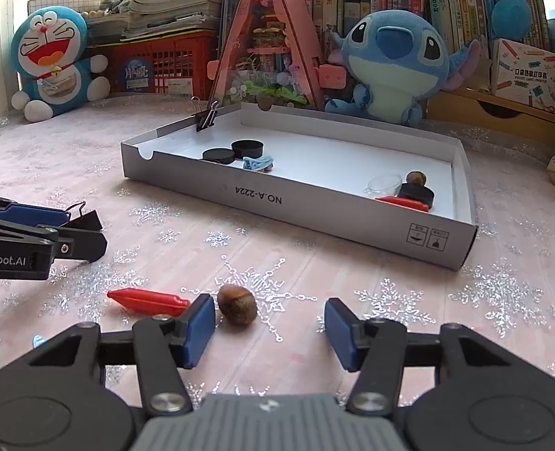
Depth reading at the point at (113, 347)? 3.3 inches
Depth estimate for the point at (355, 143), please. 16.3 inches
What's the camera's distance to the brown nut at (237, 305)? 6.3 inches
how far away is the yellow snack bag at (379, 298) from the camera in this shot can't see any yellow snack bag
